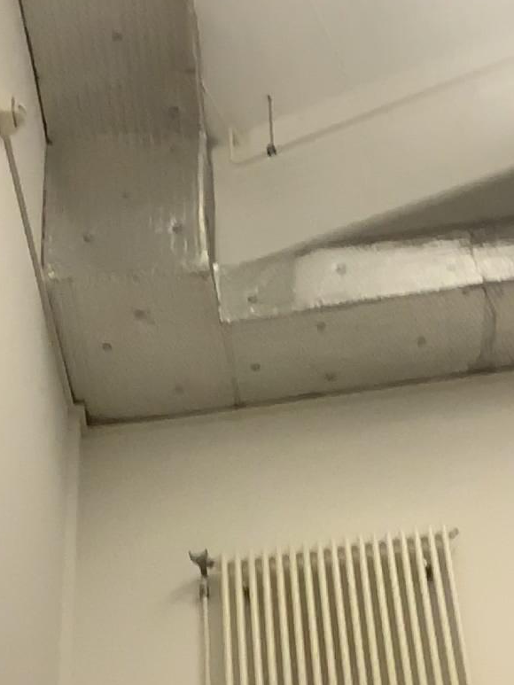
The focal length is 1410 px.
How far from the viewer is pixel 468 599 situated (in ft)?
14.3

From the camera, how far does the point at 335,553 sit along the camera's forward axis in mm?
4572

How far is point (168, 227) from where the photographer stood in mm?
4716

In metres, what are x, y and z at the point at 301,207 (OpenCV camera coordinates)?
(0.16, -0.47, 4.96)

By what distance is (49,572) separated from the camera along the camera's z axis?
15.4 feet

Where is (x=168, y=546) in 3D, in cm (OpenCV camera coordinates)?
(-30, 69, 474)

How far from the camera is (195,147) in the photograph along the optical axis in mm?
4953

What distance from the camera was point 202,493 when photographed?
15.9ft

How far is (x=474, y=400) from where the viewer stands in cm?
495

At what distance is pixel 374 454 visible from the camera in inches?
191

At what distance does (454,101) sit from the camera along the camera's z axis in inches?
195
